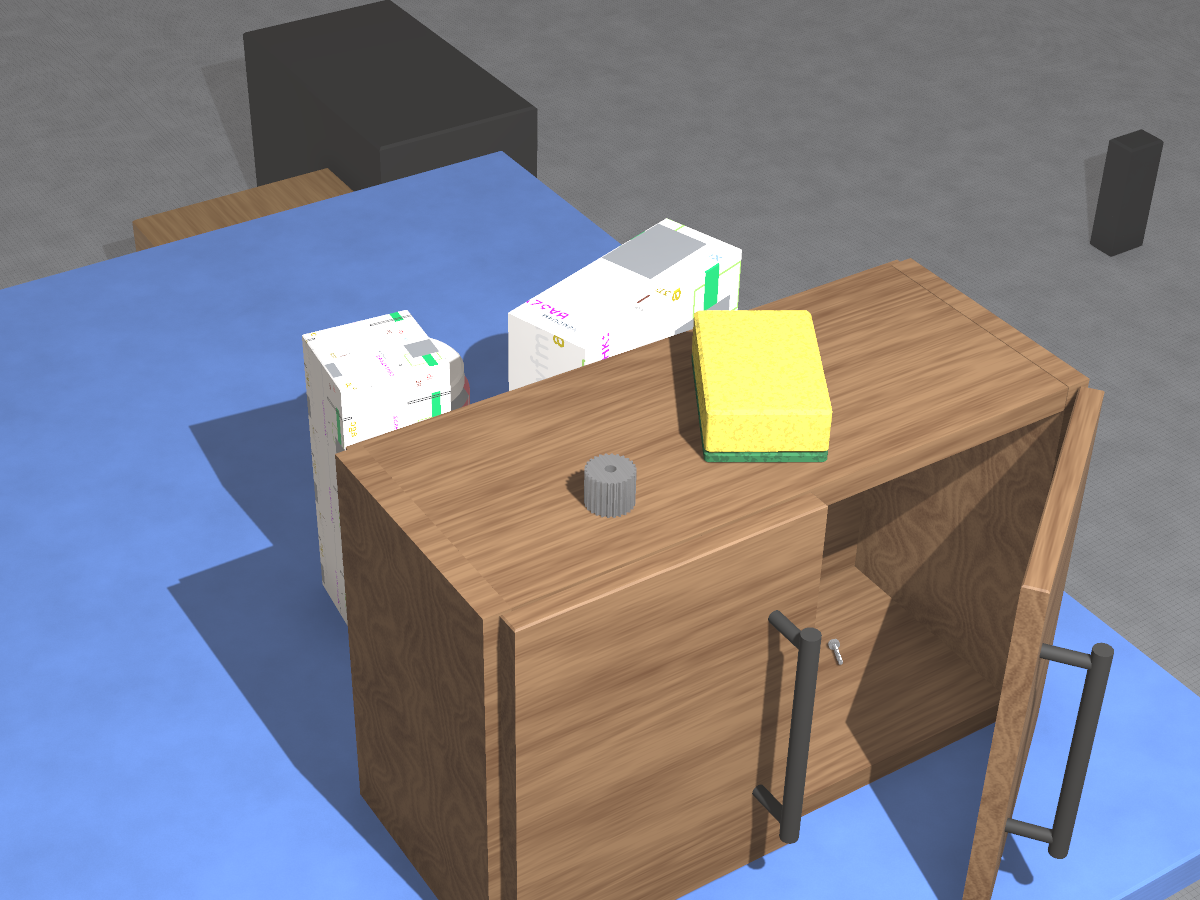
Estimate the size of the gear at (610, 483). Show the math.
Real size ≈ 3.2 cm
Edge pixels: (610, 454), (610, 516)
Size in the image = 516 − 454 = 62 px
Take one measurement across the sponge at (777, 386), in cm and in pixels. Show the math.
Real size ≈ 6.9 cm
Edge pixels: (695, 386), (826, 386)
Size in the image = 826 − 695 = 131 px
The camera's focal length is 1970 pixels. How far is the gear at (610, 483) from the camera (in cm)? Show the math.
Depth = focal length × real size ÷ size in the image = 1970 × 3.2 ÷ 62 = 101.7 cm
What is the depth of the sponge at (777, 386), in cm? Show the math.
Depth = focal length × real size ÷ size in the image = 1970 × 6.9 ÷ 131 = 103.8 cm
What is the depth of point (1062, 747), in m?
1.22
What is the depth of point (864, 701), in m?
1.23
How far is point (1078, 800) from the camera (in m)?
1.05
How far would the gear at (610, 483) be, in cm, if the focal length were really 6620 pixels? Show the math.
Depth = focal length × real size ÷ size in the image = 6620 × 3.2 ÷ 62 = 341.7 cm
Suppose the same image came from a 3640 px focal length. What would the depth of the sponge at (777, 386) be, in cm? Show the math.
Depth = focal length × real size ÷ size in the image = 3640 × 6.9 ÷ 131 = 191.7 cm
